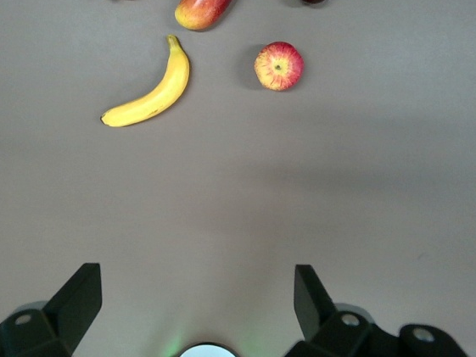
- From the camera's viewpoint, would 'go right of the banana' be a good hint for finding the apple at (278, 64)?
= yes
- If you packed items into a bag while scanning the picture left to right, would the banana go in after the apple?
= no
